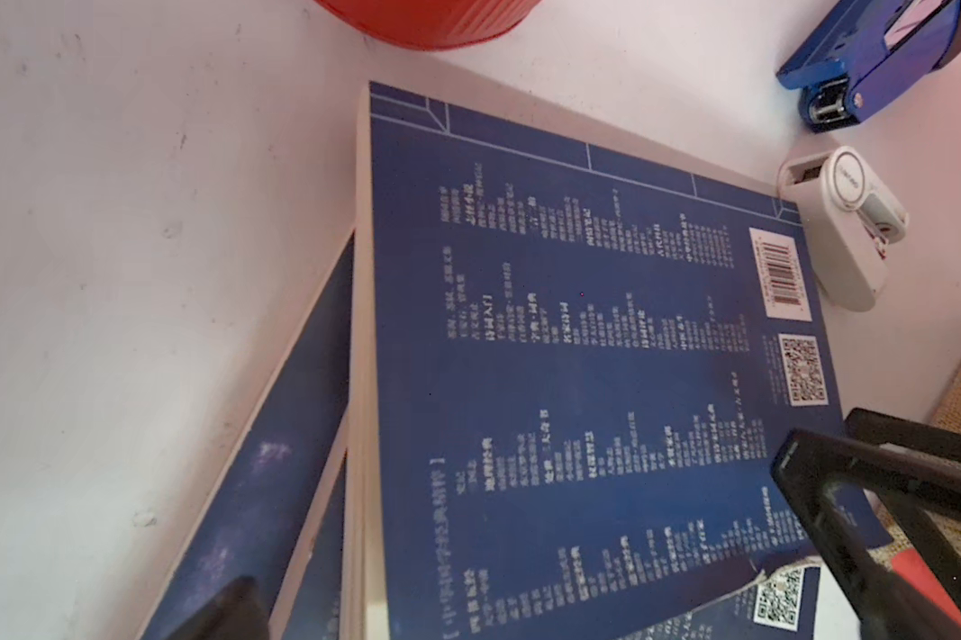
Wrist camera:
### Which side of the blue stapler, right or left in the camera view, faces away from the navy book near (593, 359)?
Options: left | right
right

### If this photo were turned upside down, which would then appear lower in it: the blue stapler or the navy book?
Options: the blue stapler | the navy book
the blue stapler

### If the image were spun half a turn in its own plane, would the navy book lie to the left or right of the blue stapler?
Options: left | right
right

### Assuming they are the same real size, which would fill more of this camera's frame, the blue stapler or the navy book?
Options: the blue stapler | the navy book
the navy book

### If you moved straight from the lens to each object at the same pace, which trip, to the blue stapler or the navy book, would be slower?
Options: the blue stapler | the navy book
the blue stapler

